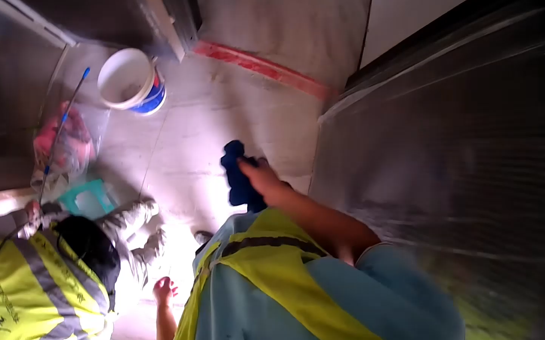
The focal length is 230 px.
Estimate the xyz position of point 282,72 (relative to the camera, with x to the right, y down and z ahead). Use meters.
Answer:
(0.070, -0.580, 1.294)

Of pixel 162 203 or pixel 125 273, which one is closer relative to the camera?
pixel 125 273

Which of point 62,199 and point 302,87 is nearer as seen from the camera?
point 62,199

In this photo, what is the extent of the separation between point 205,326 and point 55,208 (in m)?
0.990

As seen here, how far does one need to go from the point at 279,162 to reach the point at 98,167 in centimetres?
113.5

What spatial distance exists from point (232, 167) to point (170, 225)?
3.181 feet

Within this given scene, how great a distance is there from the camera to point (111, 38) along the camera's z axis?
39.92 inches

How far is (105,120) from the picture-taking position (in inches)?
44.31

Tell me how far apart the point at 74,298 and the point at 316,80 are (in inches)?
58.69

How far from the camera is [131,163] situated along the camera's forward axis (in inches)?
46.04

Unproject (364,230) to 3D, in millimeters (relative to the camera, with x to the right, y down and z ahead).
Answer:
(184, 116, 423)

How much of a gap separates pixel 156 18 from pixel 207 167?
82.9 cm

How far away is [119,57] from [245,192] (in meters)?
0.940

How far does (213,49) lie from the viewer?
1206 mm

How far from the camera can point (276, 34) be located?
1270 mm

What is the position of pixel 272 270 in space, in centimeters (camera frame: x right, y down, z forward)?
(0.3, 13.3, 28.7)

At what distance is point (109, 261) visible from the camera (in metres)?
0.485

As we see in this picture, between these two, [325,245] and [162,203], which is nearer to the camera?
[325,245]

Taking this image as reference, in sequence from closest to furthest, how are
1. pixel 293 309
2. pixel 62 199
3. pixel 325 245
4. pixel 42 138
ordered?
pixel 293 309 → pixel 325 245 → pixel 62 199 → pixel 42 138

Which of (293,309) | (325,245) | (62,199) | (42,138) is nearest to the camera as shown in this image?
(293,309)

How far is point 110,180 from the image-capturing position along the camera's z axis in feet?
3.812

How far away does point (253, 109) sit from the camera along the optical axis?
50.80 inches

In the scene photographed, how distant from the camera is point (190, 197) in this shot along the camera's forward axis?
126.9cm
